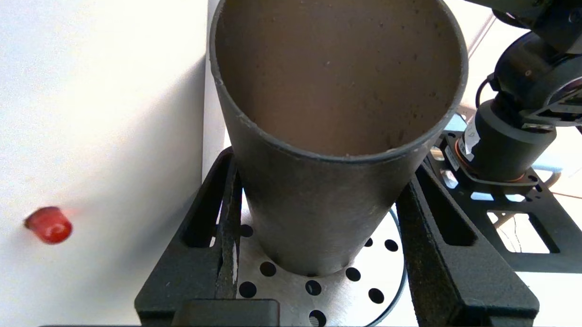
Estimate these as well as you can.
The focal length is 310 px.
The point at column 562, row 316 appears at a camera distance of 0.270 m.
Going straight from the point at column 345, row 115 to the point at column 514, row 210 covers 0.341 m.
Comparing the point at column 365, row 280 and the point at column 470, row 191, the smaller distance from the camera belongs to the point at column 365, row 280.
From the camera's viewpoint, the farther of the point at column 487, row 166 and the point at column 313, row 309 is the point at column 487, row 166.
Measured from the camera, the point at column 345, row 115 is 0.134 m away.
In camera coordinates, the point at column 514, row 210 has a depth of 0.364 m.
